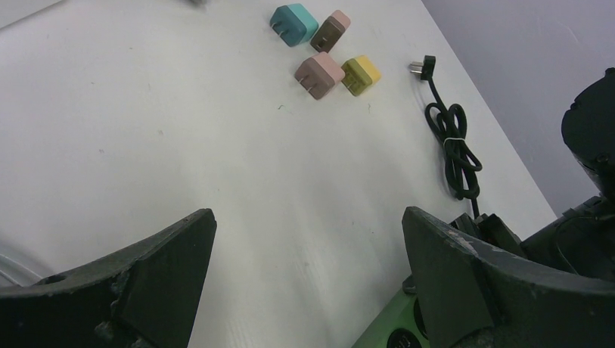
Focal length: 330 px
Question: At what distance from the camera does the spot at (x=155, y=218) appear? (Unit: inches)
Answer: Approx. 9 in.

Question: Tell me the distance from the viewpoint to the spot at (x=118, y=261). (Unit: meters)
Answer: Approx. 0.09 m.

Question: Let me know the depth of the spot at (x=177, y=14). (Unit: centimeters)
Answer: Approx. 32 cm.

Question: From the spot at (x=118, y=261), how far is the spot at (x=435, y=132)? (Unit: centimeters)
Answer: Approx. 46 cm.

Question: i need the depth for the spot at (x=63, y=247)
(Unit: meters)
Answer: Approx. 0.19 m.

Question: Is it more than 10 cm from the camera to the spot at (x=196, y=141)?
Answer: Yep.

